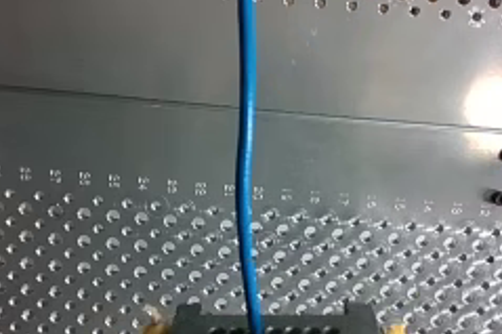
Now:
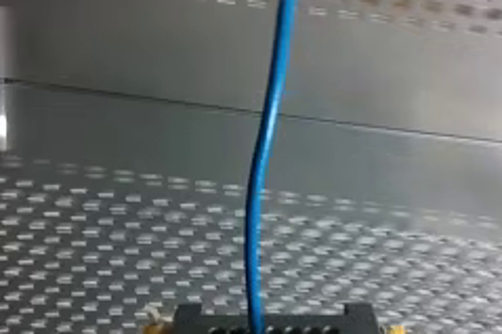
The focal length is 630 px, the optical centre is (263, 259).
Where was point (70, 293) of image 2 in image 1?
out of view
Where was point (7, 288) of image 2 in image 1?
out of view
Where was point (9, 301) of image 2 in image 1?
out of view
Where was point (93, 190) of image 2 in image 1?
out of view
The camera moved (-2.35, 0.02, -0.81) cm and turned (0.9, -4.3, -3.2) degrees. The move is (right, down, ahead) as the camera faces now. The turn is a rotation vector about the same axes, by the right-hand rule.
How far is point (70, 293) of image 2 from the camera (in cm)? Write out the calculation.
In image 1: out of view, so can't triangulate
Estimated depth ~ 48.7 cm
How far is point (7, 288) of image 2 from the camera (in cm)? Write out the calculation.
In image 1: out of view, so can't triangulate
Estimated depth ~ 48.9 cm
